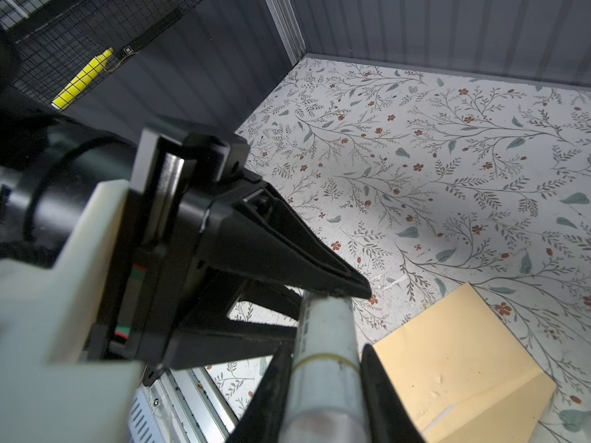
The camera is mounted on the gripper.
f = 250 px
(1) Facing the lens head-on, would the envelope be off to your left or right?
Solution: left
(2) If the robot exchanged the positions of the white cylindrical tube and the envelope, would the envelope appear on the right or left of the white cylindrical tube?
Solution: left
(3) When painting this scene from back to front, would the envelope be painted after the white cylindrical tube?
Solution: no
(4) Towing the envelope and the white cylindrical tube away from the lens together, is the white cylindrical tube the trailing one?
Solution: yes
